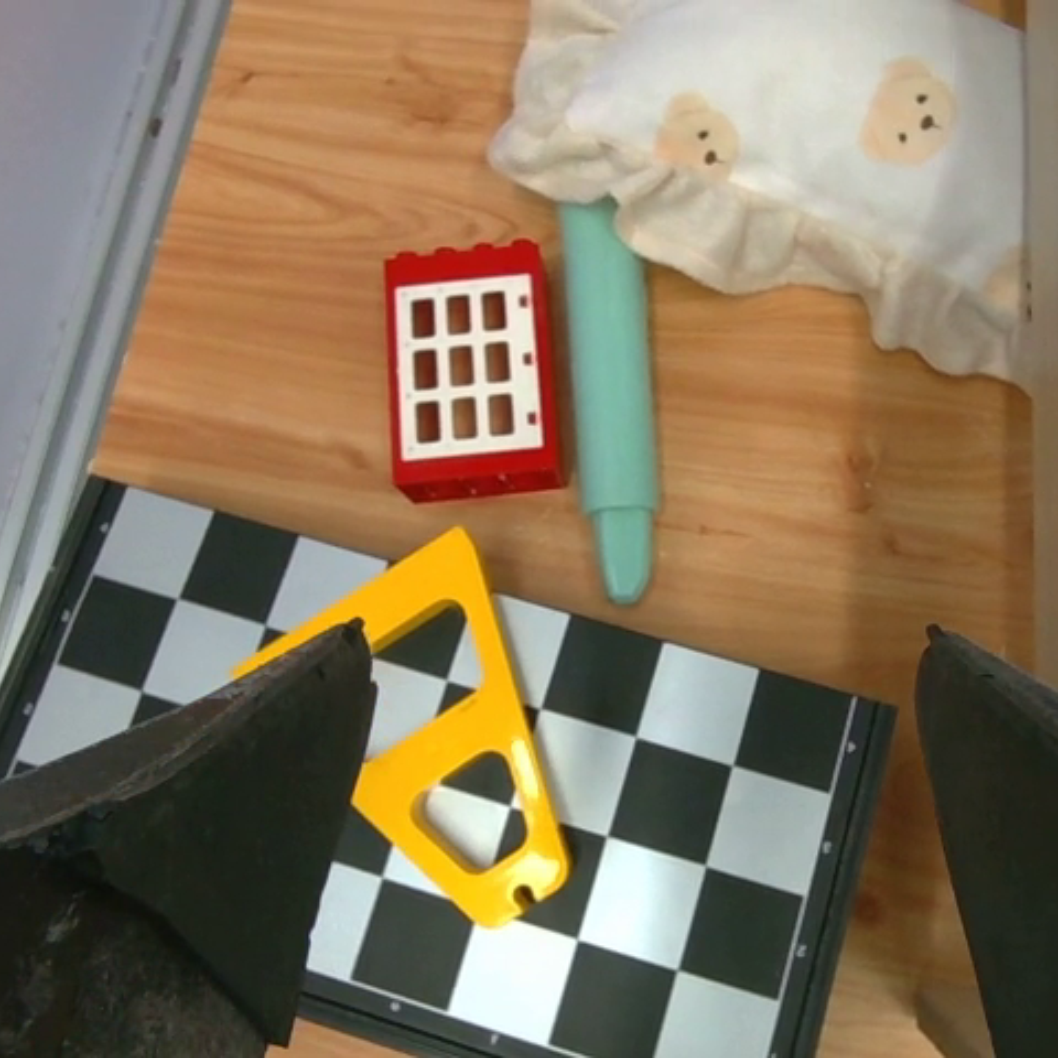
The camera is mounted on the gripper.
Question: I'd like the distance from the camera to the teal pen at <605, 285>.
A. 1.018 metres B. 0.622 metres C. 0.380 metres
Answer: C

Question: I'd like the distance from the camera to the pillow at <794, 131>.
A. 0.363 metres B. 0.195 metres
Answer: A

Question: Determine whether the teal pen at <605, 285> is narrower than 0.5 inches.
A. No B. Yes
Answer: A

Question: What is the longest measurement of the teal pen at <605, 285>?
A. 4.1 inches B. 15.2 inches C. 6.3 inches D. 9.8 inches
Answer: C

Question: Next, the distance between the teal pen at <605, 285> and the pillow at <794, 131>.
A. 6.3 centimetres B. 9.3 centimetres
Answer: B

